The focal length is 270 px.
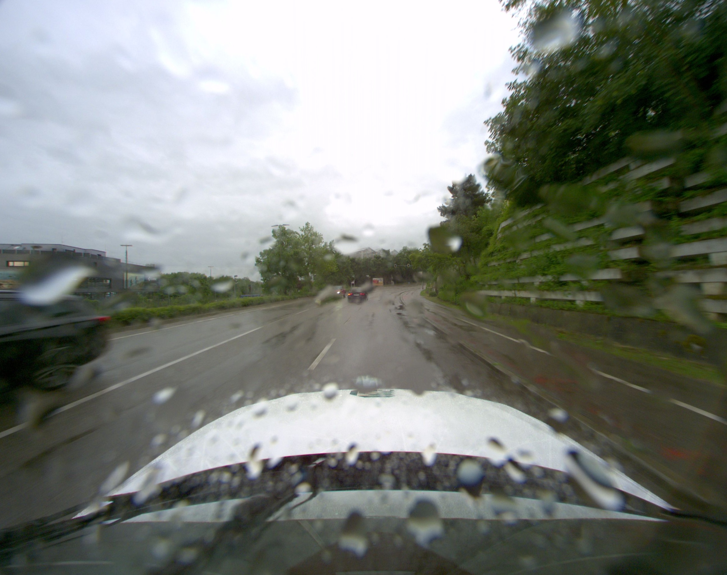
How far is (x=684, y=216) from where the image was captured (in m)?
6.80

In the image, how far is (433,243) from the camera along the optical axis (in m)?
24.8

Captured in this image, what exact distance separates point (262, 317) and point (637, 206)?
1403cm

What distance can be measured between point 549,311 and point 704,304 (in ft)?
12.1

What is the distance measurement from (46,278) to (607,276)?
336ft

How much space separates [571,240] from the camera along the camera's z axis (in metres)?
8.83

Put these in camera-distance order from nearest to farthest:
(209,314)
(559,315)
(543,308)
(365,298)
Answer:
(559,315) < (543,308) < (209,314) < (365,298)

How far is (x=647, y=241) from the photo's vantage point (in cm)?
678

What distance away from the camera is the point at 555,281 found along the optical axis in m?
9.19

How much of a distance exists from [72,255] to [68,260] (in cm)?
153

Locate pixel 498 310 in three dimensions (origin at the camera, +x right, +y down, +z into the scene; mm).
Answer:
(6043, 1113, 12645)

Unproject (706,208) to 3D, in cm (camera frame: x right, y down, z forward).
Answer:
(761, -171, 612)

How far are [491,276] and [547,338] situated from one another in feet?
24.0

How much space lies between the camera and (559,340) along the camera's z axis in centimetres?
676

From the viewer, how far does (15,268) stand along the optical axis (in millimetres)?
63488

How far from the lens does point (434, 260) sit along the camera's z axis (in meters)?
21.0

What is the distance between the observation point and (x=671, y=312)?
6.16 m

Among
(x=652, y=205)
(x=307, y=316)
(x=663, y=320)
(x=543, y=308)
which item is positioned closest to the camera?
(x=663, y=320)

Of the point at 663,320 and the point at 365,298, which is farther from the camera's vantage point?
the point at 365,298

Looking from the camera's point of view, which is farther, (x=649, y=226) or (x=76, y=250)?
(x=76, y=250)

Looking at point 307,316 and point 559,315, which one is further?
point 307,316

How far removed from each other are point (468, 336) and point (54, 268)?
328 ft

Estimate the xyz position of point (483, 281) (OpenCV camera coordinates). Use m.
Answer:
(6.59, -0.23, 15.63)
